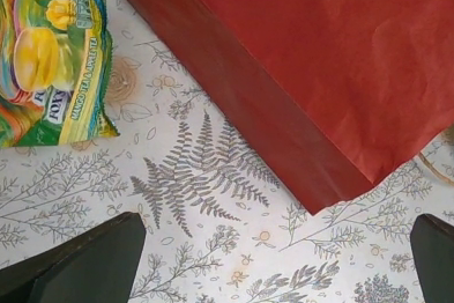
**Question:** The yellow-green candy packet is where the red bag near (347, 14) has to end up. Which way does it move, left or right?
**Answer:** left

**Question:** Using the yellow-green candy packet as the origin, is the red bag near (347, 14) up or down along the image's vertical axis?
**Answer:** up

**Question:** In the direction the gripper is pointing, would moving 0.5 metres take the fingertips beyond the yellow-green candy packet?
**Answer:** yes

